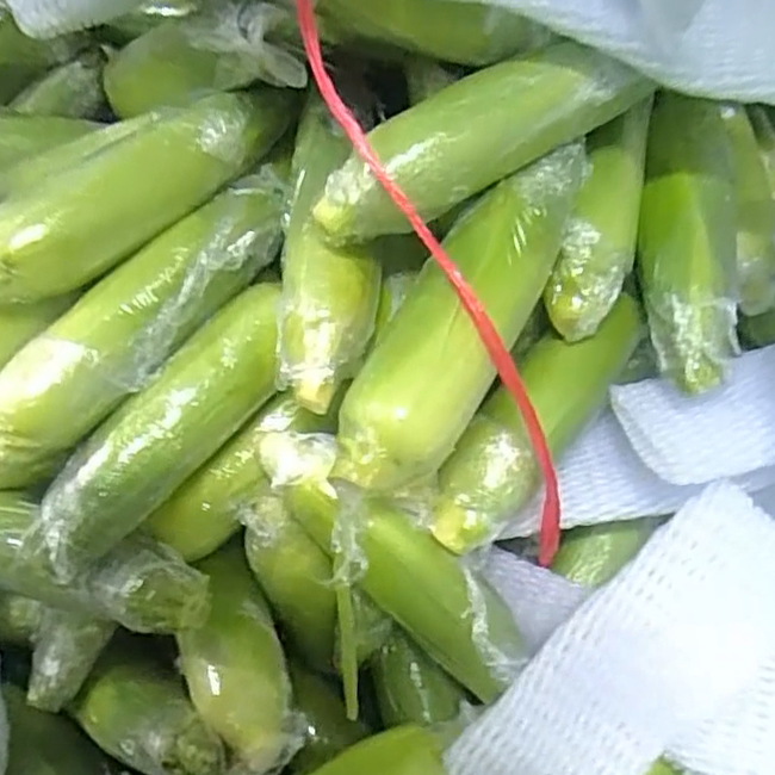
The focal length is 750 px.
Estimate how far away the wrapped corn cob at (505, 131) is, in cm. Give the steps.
Endpoints: (317, 225), (616, 59)
True span ≈ 17.0 cm
Span in the image = √((616 - 317)² + (225 - 59)²) = 342 px
Distance = focal length · true span / span in the image = 750 · 17.0 / 342 = 37.3 cm
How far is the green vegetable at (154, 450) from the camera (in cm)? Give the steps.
Endpoints: (28, 548), (280, 300)
True span ≈ 19.2 cm
Span in the image = √((280 - 28)² + (548 - 300)²) = 354 px
Distance = focal length · true span / span in the image = 750 · 19.2 / 354 = 40.7 cm
